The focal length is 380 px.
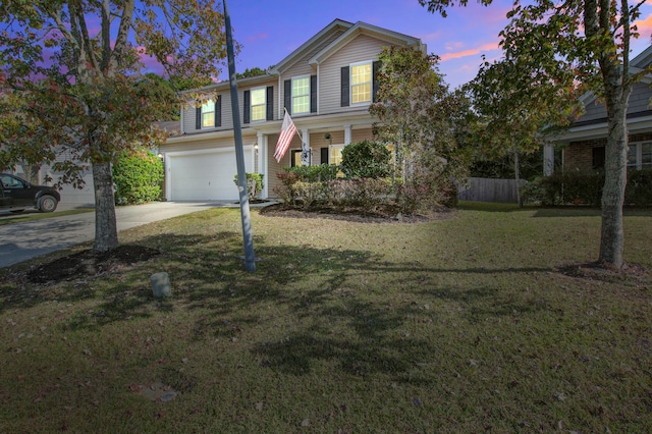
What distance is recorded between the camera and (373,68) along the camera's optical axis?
15734mm

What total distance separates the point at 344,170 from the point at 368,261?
6.77 metres

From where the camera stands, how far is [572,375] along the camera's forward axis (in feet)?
9.65

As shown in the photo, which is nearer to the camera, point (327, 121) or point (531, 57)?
point (531, 57)

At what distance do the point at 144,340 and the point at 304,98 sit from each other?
602 inches

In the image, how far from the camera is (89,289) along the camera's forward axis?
5379mm

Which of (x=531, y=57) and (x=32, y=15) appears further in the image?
(x=32, y=15)

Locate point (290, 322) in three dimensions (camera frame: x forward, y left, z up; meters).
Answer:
(4.11, 0.38, -1.13)

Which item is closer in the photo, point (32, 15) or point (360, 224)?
point (32, 15)

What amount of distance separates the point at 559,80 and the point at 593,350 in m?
3.48

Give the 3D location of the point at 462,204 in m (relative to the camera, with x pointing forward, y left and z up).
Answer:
(15.84, -5.63, 0.53)

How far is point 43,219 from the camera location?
12.2 m

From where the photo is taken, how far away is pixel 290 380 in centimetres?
304

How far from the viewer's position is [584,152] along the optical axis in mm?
15844

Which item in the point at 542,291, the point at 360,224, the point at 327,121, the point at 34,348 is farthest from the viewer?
the point at 327,121

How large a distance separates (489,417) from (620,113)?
4466 mm

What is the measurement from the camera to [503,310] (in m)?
4.12

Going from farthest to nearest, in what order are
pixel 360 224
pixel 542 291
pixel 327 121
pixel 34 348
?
pixel 327 121 > pixel 360 224 > pixel 542 291 > pixel 34 348

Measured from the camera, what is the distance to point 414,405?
2.68m

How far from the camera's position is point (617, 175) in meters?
4.98

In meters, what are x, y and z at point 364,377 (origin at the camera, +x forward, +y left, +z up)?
(3.04, -0.30, -1.28)

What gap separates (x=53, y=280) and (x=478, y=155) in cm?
686

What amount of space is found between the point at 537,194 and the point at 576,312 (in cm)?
1098
